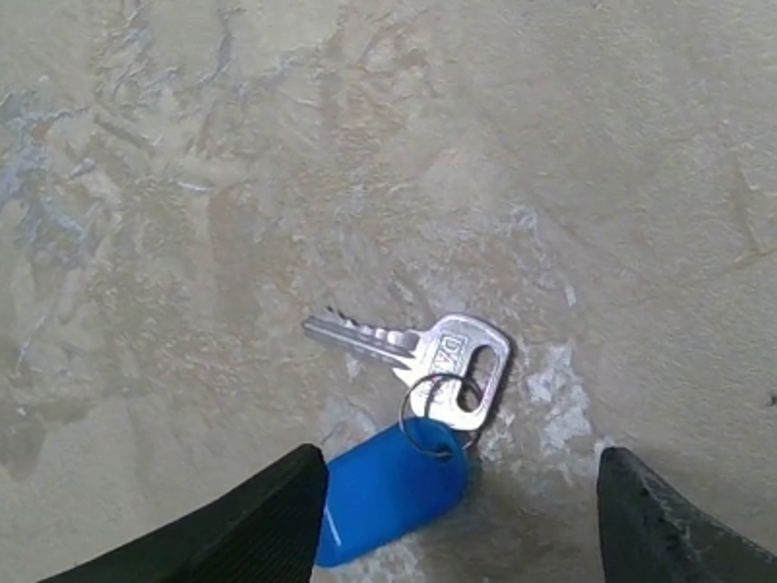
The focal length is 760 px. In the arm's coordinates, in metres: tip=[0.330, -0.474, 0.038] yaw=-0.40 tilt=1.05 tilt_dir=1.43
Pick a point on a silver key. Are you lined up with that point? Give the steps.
Silver key: pixel (440, 351)
Going straight down, the gripper lands at: (493, 470)
Error right in the picture ≈ -0.012 m
Error up in the picture ≈ 0.026 m
Picture right, in the arm's axes = (cos(yaw), sin(yaw)) = (cos(-0.40), sin(-0.40)) = (0.921, -0.389)
Picture up, in the arm's axes = (-sin(yaw), cos(yaw)) = (0.389, 0.921)
Move = error right × picture right + error up × picture up = -0.012 × (0.921, -0.389) + 0.026 × (0.389, 0.921) = (-0.001, 0.029) m
New position = tip + move = (0.330, -0.474) + (-0.001, 0.029) = (0.329, -0.445) m
Distance to move = √((-0.001)² + 0.029²) = 0.029 m
Lined up (within 0.02 m)? 0.029 ≥ 0.02, so no
